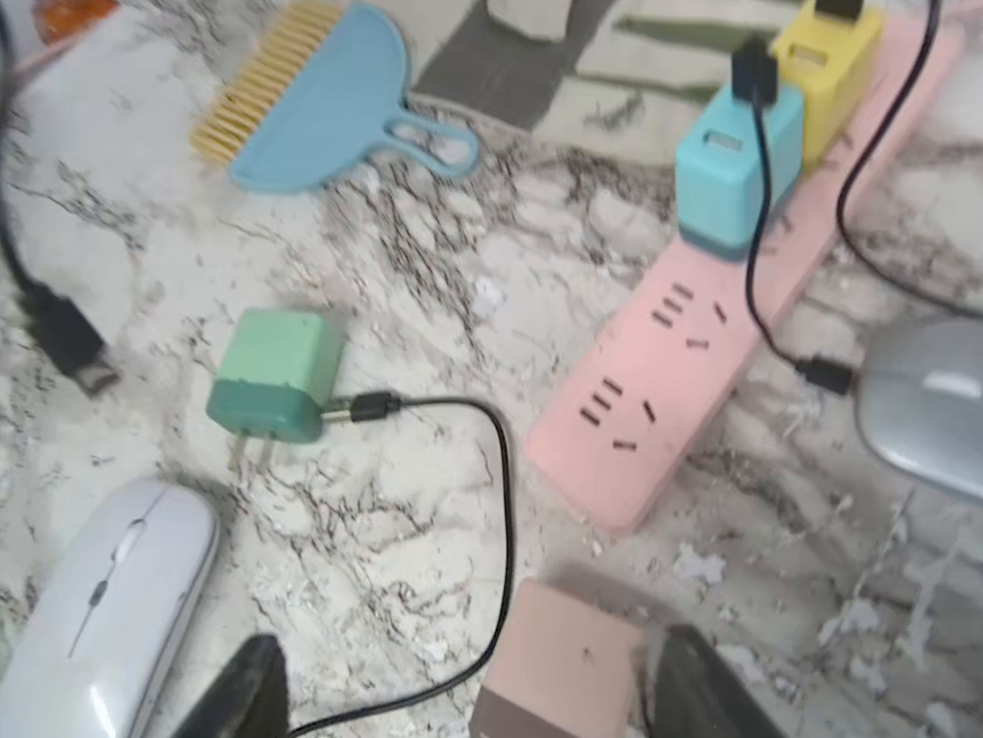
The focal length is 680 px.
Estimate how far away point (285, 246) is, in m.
0.334
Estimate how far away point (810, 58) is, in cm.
22.6
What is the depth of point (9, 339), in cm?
34.5
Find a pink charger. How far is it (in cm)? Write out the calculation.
Pixel: (558, 683)
Edge pixels: (490, 664), (628, 717)
Apparent size = sqrt((628 - 490)**2 + (717 - 664)**2) = 148 px
True size ~ 4.1 cm
Depth = focal length * true size / apparent size = 680 * 4.1 / 148 = 18.8 cm
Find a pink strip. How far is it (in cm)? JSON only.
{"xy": [665, 398], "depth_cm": 22.9}
